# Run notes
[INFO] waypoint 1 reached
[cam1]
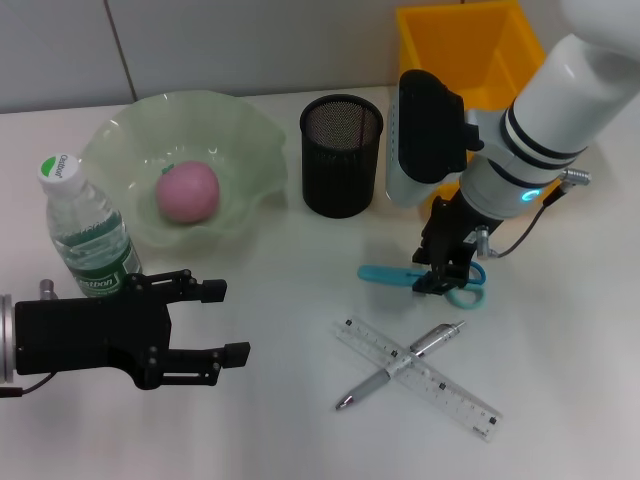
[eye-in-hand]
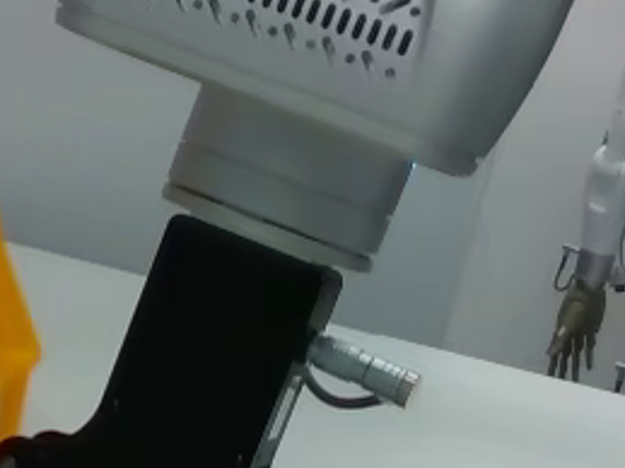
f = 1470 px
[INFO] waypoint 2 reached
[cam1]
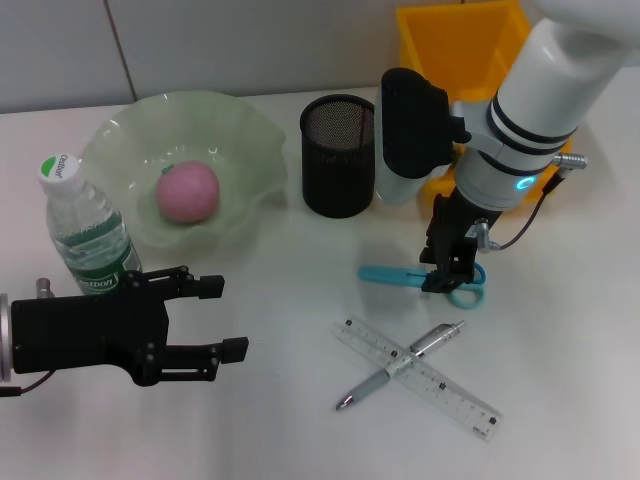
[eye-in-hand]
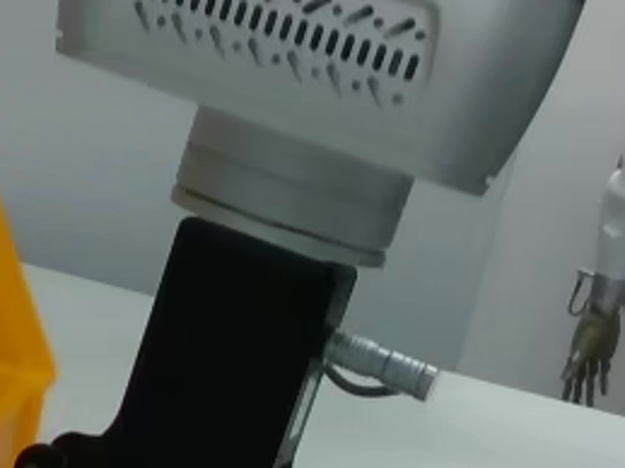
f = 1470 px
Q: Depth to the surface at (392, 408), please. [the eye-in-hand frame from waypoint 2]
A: Roughly 76.2 cm from the viewpoint.
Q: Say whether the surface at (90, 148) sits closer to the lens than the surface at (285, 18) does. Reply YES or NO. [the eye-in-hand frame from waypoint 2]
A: NO
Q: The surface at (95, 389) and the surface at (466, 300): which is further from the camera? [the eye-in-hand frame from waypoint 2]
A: The surface at (466, 300), it's more distant.
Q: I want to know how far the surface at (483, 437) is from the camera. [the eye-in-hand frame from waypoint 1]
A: Estimated at 72.2 cm.
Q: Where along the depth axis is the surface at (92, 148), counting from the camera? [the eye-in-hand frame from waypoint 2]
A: 89.5 cm from the camera.
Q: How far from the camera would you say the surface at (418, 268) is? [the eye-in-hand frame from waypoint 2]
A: Approximately 93.0 cm.
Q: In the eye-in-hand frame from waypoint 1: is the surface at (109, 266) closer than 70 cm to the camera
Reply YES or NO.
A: NO
